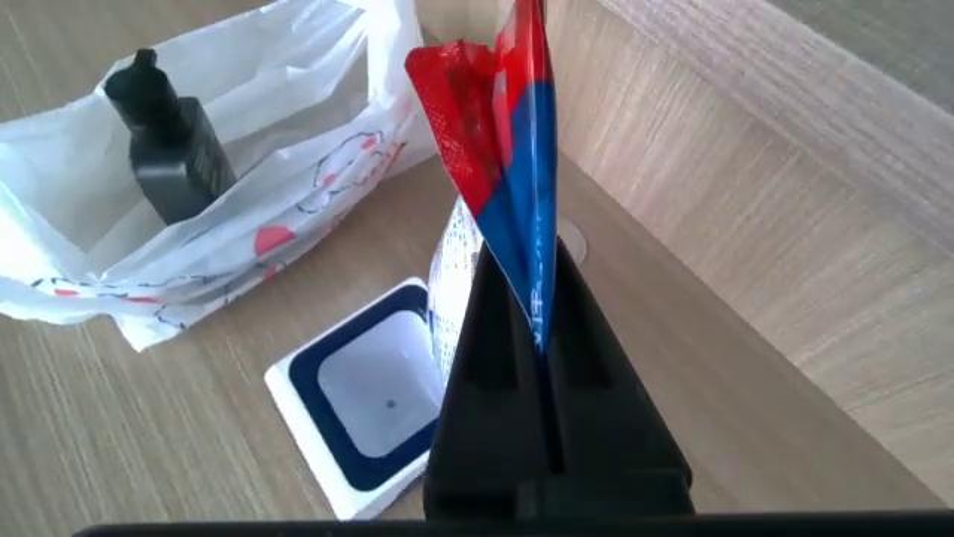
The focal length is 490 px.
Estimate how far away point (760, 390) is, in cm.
35.0
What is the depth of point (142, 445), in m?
0.28
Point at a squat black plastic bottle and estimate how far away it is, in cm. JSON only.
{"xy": [184, 172], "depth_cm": 29.0}
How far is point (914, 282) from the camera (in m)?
0.26
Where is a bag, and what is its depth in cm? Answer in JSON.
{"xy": [289, 69], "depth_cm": 42.2}
